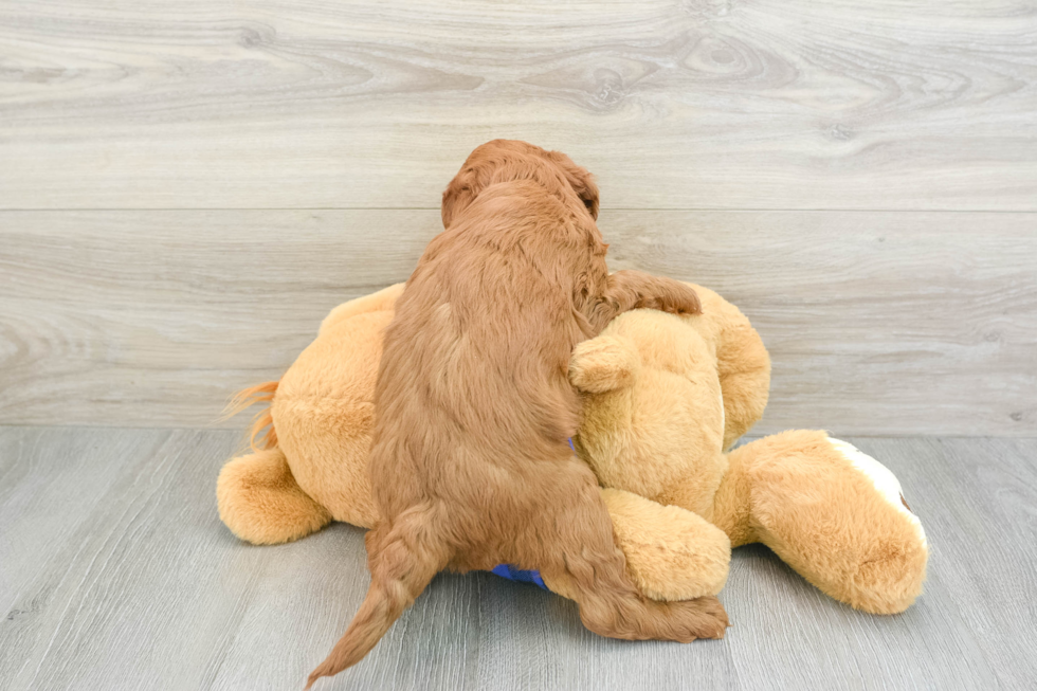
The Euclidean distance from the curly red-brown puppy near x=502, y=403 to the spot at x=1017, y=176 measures 56.4 centimeters.
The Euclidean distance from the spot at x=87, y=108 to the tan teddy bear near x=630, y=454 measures 60.0 centimeters.
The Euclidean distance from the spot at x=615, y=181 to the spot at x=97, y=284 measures 51.7 centimeters.
